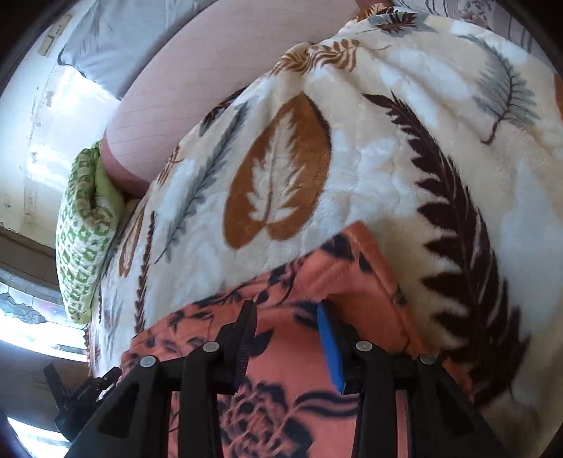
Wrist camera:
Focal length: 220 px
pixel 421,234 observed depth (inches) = 4.0
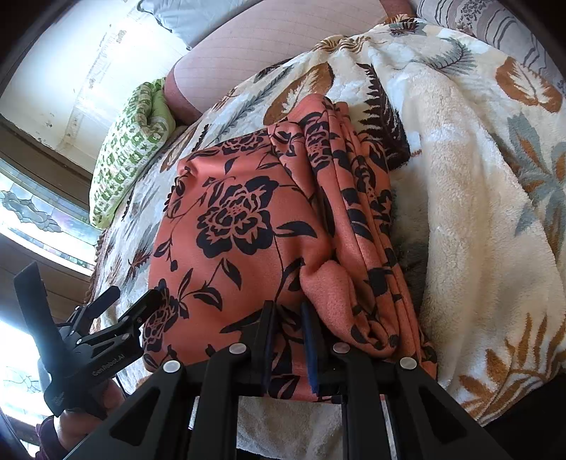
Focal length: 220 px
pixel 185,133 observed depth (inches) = 20.2
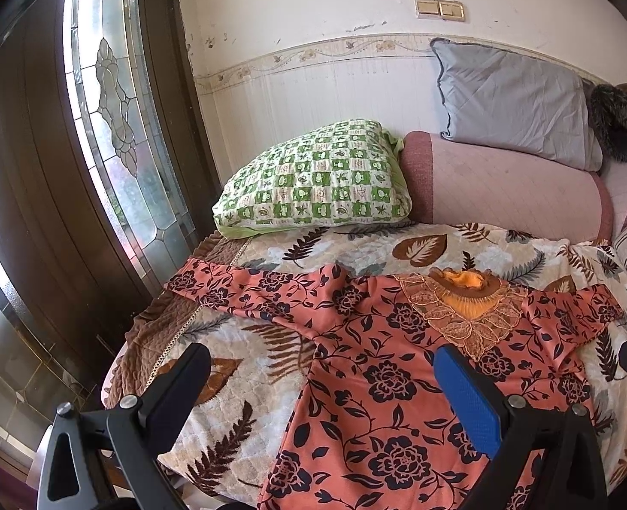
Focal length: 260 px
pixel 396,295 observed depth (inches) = 17.7
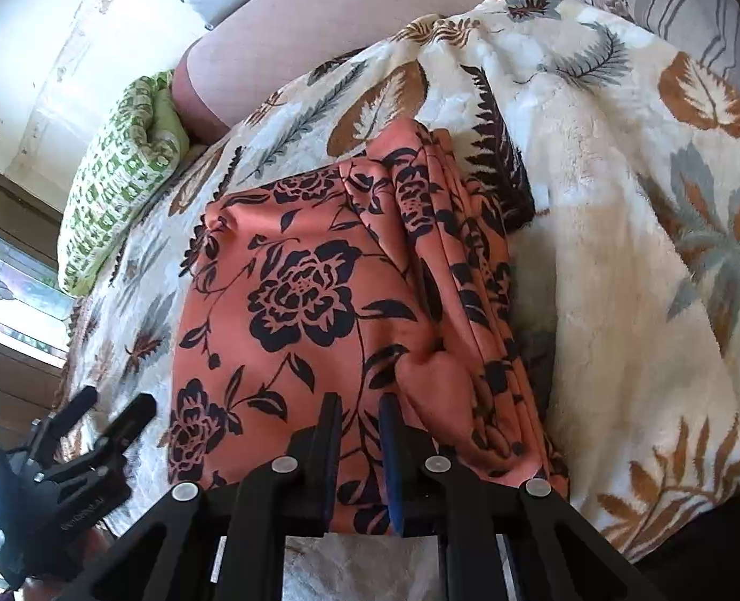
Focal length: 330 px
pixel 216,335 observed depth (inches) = 7.6
